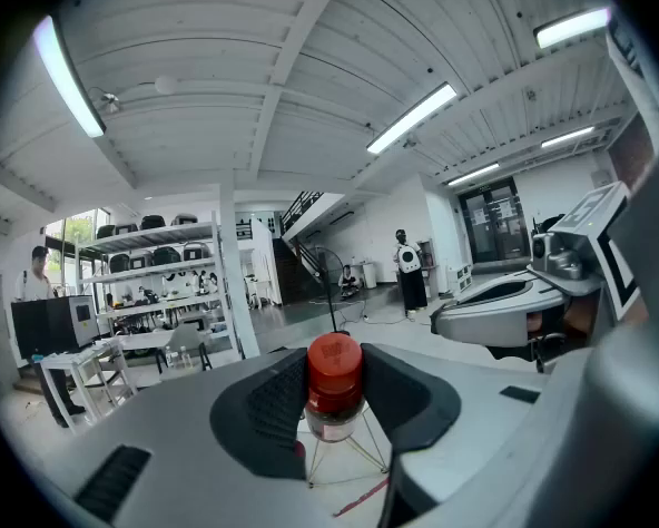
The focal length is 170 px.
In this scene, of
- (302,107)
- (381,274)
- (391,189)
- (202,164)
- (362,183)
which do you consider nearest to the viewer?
(302,107)

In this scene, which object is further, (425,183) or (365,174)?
(425,183)

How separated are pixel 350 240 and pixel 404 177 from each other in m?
2.647

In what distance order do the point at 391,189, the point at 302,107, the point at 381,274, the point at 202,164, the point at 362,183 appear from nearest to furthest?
the point at 302,107 → the point at 202,164 → the point at 362,183 → the point at 391,189 → the point at 381,274

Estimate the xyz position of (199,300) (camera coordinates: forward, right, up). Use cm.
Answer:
(162.2, -146.2, -41.2)

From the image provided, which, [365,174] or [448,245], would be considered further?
[448,245]

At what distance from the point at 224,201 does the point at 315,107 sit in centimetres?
179.0

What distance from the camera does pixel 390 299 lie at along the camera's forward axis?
3.794 metres

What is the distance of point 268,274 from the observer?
15.701 ft

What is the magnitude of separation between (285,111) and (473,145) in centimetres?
351.7

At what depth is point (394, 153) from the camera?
240.7 centimetres

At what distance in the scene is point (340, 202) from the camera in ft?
13.090

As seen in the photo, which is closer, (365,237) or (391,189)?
(391,189)

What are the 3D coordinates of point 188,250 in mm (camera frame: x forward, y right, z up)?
(1717, -1718, 161)

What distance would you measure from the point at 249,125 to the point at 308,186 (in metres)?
1.533

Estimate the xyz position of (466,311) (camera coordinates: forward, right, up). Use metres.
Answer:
(0.105, 0.106, -0.037)

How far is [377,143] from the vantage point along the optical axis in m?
1.709

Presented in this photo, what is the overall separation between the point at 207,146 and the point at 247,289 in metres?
5.903

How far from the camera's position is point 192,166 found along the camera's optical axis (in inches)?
73.48

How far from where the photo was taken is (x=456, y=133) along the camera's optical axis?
6.414 ft

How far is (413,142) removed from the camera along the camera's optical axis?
1.775 metres

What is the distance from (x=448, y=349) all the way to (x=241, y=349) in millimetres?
2742

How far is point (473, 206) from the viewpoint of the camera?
4.309m
